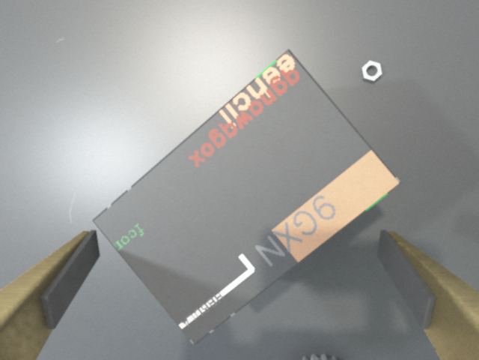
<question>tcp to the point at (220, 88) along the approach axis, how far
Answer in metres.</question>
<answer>0.10</answer>
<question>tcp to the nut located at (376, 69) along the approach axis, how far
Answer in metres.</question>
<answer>0.09</answer>
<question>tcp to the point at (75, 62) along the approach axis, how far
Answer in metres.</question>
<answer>0.12</answer>
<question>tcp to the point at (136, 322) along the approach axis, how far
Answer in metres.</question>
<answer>0.06</answer>
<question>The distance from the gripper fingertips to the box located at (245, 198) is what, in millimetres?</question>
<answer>23</answer>
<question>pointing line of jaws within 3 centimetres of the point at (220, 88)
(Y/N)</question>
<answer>N.</answer>
